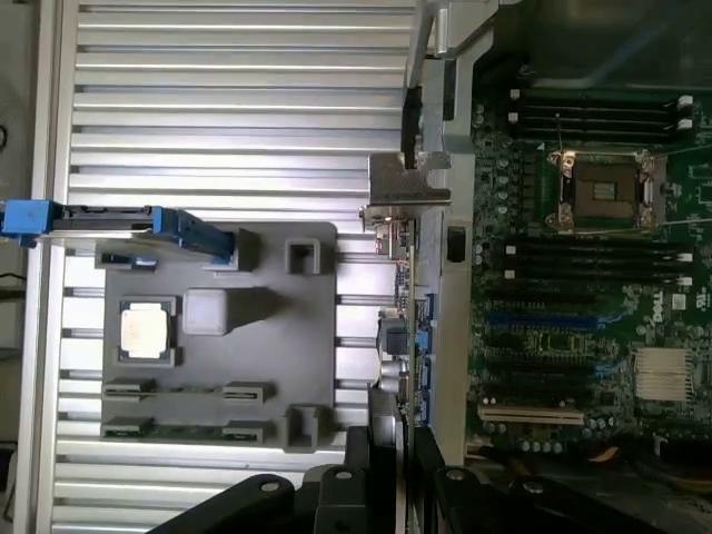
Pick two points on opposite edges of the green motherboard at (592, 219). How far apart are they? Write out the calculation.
Physical size ≈ 31.7 cm
Opposite edges: (589, 453), (594, 91)
Size in pixels = √((594 - 589)² + (453 - 91)²) = 362 px
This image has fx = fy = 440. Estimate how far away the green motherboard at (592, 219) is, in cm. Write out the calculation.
Depth = focal length · physical size / size in pixels = 440 · 31.7 / 362 = 38.5 cm
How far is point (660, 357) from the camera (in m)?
0.369
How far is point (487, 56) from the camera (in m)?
0.338
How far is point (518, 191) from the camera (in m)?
0.385
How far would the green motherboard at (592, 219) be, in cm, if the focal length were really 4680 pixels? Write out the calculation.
Depth = focal length · physical size / size in pixels = 4680 · 31.7 / 362 = 409.8 cm
